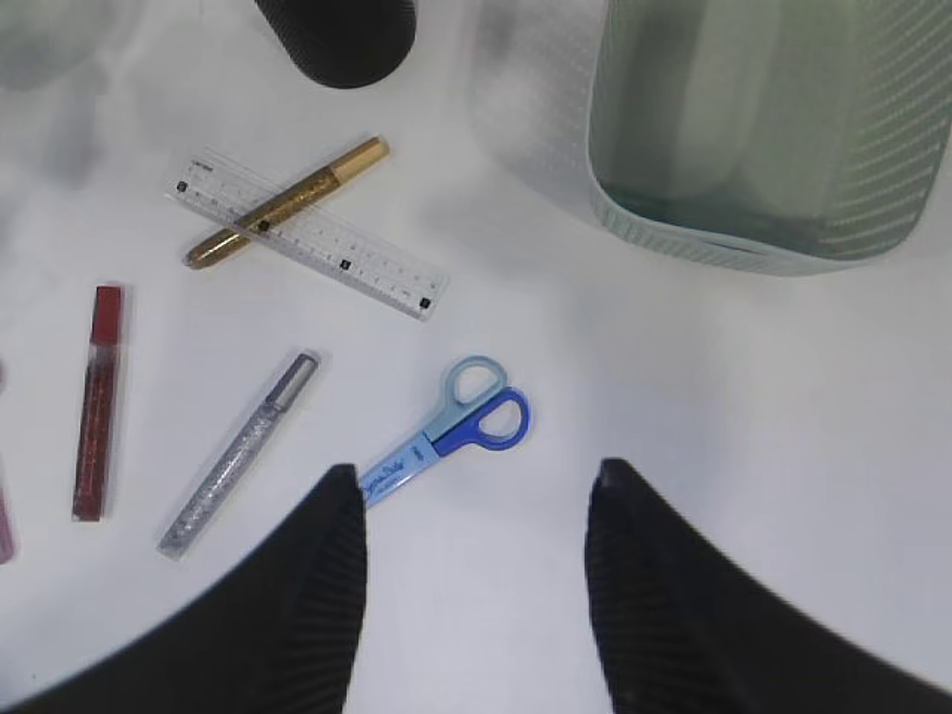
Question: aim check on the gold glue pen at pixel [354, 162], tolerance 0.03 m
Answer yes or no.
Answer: no

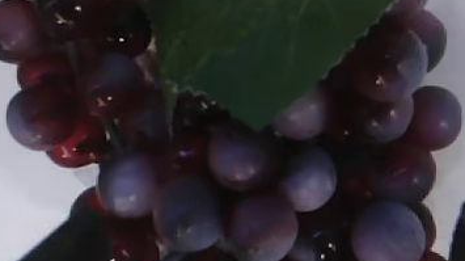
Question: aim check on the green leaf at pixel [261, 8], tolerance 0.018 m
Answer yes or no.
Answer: no

